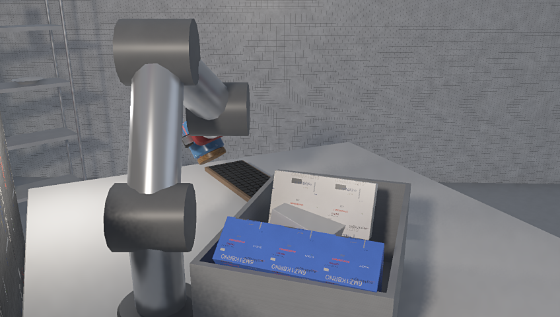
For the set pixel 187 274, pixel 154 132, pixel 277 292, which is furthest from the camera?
pixel 187 274

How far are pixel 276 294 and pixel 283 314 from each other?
30mm

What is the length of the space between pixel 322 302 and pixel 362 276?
2.29 inches

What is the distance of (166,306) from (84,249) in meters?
0.362

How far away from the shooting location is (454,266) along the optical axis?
0.936 meters

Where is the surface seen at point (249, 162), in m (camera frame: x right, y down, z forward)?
(-0.096, 0.014, 1.531)

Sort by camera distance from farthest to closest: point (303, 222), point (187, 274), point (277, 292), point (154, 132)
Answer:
point (187, 274) → point (303, 222) → point (154, 132) → point (277, 292)

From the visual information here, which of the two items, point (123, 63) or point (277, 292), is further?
point (123, 63)

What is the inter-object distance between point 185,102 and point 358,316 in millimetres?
463

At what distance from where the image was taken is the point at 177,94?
2.393 ft

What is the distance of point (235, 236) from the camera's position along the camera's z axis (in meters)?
0.628

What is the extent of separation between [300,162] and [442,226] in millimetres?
550

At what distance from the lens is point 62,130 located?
2.565m

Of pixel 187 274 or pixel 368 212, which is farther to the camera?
pixel 187 274

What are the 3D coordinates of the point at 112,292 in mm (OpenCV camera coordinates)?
(-298, 239, 853)

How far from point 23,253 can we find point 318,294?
1.019 metres

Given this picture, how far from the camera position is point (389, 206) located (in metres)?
0.909

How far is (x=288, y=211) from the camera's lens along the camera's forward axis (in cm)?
79.5

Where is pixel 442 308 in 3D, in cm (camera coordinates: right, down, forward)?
(27.4, 25.3, 81.0)

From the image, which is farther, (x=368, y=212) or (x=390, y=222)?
(x=390, y=222)

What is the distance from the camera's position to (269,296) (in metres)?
0.601

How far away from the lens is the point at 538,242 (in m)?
1.029

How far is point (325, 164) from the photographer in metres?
1.518
